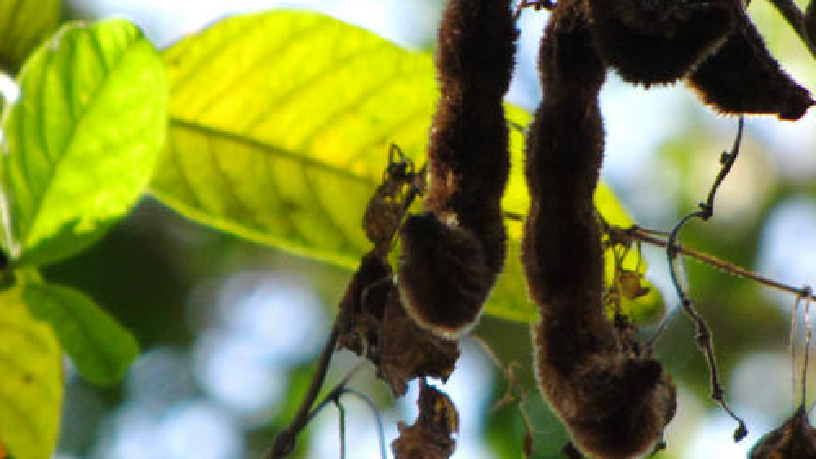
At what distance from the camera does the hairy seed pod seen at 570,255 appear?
14.5 inches.
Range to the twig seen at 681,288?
16.5 inches.
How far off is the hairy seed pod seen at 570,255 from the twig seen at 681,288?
2.2 inches.
